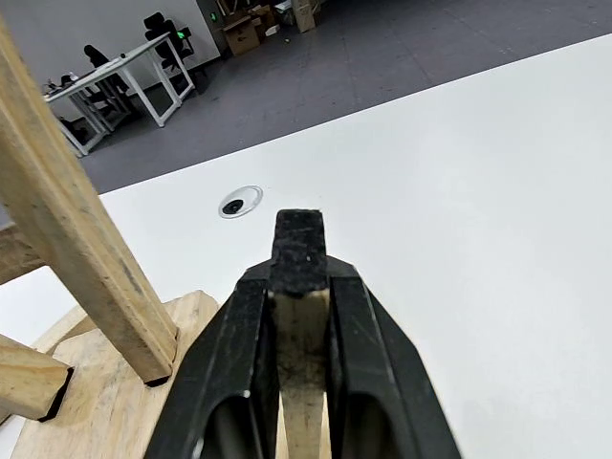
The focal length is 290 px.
How far would I have to move to get from pixel (301, 175) to pixel (283, 372) in a straight line? (in mm)
around 288 mm

Please identify which of pixel (461, 265) and pixel (603, 126) is nearest the camera.
pixel (461, 265)

Compute the norm of the vector from pixel (461, 265) to pixel (603, 126). (in mm)
around 190 mm

From this vantage point, how far off is pixel (283, 372)? (in mm)
around 78 mm

Need depth of pixel (301, 175) from the camera. (in mm)
around 341 mm

What's the distance between pixel (75, 176) and pixel (58, 140)? (in mm)
around 15 mm

